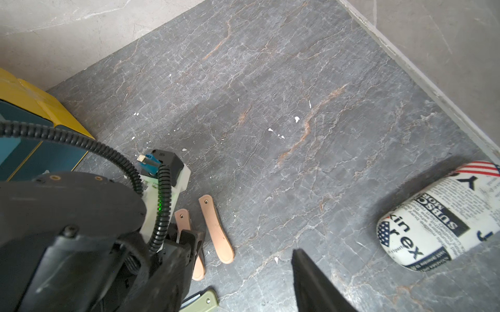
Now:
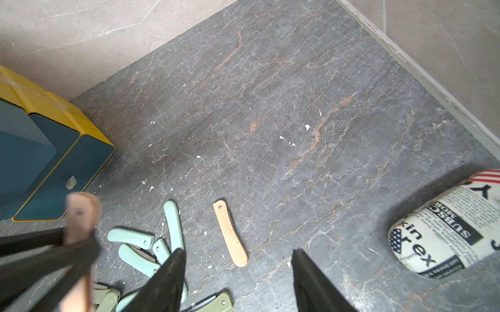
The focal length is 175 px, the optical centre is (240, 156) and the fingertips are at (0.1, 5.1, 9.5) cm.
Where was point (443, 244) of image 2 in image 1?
[431, 236]
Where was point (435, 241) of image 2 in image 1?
[423, 233]
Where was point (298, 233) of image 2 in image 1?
[286, 228]
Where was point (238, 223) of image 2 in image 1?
[224, 218]
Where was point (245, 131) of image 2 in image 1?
[233, 123]
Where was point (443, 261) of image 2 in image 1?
[431, 253]
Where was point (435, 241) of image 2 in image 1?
[422, 233]
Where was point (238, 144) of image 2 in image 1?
[225, 136]
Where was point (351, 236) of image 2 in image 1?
[339, 230]
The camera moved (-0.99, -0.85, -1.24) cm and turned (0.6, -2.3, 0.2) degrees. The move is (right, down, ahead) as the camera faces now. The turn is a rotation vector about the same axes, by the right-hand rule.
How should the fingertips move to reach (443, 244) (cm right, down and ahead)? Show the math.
In image 1: (431, 236)
Lens distortion: small
Without the rotation = (431, 236) rotated by (-0.6, 2.3, -0.2) degrees = (448, 241)
Parallax in x = 448 - 443 = 5 px, too small to triangulate
Depth by eye ≈ 19.6 cm
Right of the camera ≈ 22.8 cm
Down from the camera ≈ 9.2 cm
From the fingertips = (right, down, depth) - fingertips = (22.8, 9.2, 19.6) - (0.1, 5.1, 9.5) = (22.7, 4.1, 10.1) cm
Between the fingers? no
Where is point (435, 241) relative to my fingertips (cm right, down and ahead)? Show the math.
In image 1: (423, 233)
Lens distortion: small
Without the rotation = (423, 233) rotated by (-0.6, 2.3, -0.2) degrees = (440, 238)
Parallax in x = 440 - 435 = 5 px, too small to triangulate
Depth by eye ≈ 19.9 cm
Right of the camera ≈ 22.2 cm
Down from the camera ≈ 9.0 cm
From the fingertips = (right, down, depth) - fingertips = (22.2, 9.0, 19.9) - (0.1, 5.1, 9.5) = (22.1, 3.9, 10.4) cm
Between the fingers? no
